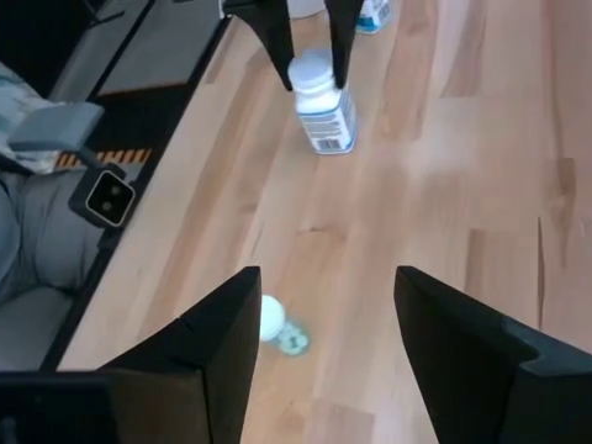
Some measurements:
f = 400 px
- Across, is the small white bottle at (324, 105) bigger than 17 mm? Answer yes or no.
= Yes.
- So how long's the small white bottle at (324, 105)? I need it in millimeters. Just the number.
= 91
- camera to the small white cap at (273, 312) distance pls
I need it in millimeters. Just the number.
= 240
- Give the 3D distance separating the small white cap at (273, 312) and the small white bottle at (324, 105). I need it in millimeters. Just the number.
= 166
